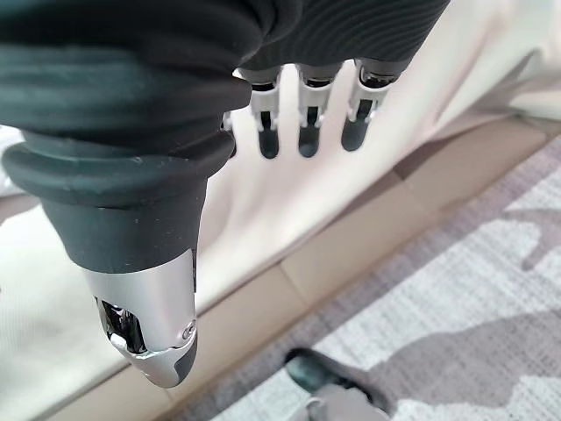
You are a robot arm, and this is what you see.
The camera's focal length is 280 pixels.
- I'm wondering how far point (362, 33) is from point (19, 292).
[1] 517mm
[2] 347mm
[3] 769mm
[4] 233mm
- 2
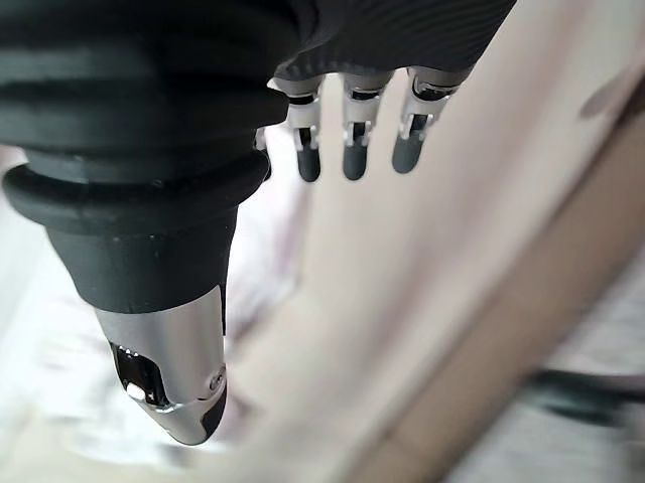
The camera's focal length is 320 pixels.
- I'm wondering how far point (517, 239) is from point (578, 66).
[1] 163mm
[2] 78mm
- 1
